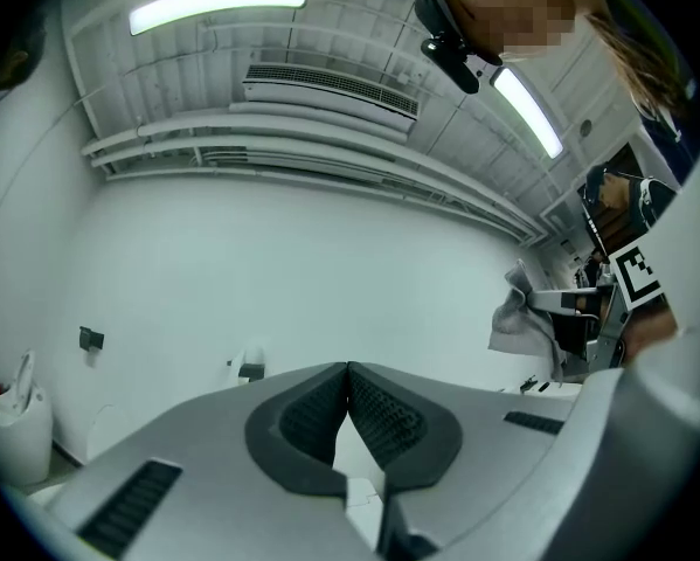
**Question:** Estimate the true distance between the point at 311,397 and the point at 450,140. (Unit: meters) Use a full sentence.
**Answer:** Taking depth into account, the point at 311,397 and the point at 450,140 are 2.34 m apart.

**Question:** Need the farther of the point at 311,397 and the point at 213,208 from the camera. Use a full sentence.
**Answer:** Of the point at 311,397 and the point at 213,208, the more remote from the camera is the point at 213,208.

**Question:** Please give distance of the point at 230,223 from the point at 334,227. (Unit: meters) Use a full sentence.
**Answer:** distance from the point at 230,223 to the point at 334,227 is roughly 0.84 m

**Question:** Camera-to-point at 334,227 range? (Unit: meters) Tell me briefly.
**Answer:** The point at 334,227 sits 1.42 m from the camera.

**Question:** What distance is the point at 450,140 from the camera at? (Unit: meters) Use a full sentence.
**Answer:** Looking through the camera, the point at 450,140 is about 1.44 m away.

